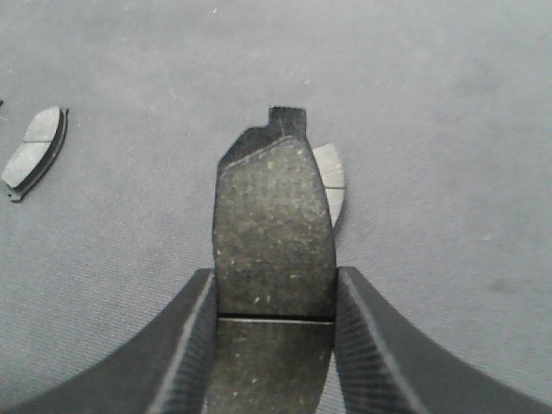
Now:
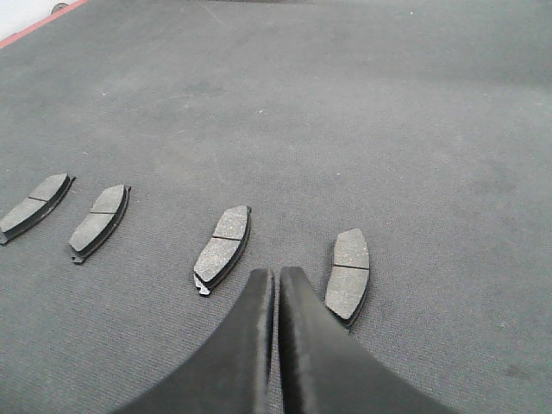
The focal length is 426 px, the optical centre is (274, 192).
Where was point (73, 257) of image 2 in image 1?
[9, 194]
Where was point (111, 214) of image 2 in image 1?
[48, 142]
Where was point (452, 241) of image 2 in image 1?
[433, 151]
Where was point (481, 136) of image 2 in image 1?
[465, 30]
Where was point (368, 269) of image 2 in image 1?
[344, 188]
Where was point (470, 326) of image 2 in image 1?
[452, 242]
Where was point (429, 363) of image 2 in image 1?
[409, 284]
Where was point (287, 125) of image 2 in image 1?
[246, 26]
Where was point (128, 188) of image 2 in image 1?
[64, 111]
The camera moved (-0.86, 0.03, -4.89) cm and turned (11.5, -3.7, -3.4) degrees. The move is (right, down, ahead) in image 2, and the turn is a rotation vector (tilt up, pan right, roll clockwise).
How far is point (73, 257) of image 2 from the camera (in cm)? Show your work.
Same point in image 1: (9, 194)
Lens distortion: small
With the camera's turn undone = (9, 194) rotated by (-11.5, 3.7, 3.4) degrees = (39, 264)
Parallax in x = 39 − 73 = -34 px
Pixels from centre = 39 − 274 = -235 px
Depth = (focal length × move right − pixels from centre × move ahead) ÷ parallax = (426 × (-0.86) − (-235) × (-4.89)) ÷ (-34) = (-366.36 − 1149.15) ÷ (-34) = -1515.51 ÷ (-34) = 44.6 cm
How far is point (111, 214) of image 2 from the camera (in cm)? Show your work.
Same point in image 1: (48, 142)
Lens distortion: small
With the camera's turn undone = (48, 142) rotated by (-11.5, 3.7, 3.4) degrees = (84, 216)
Parallax in x = 84 − 111 = -27 px
Pixels from centre = 84 − 274 = -190 px
Depth = (focal length × move right − pixels from centre × move ahead) ÷ parallax = (426 × (-0.86) − (-190) × (-4.89)) ÷ (-27) = (-366.36 − 929.1) ÷ (-27) = -1295.46 ÷ (-27) = 48.0 cm
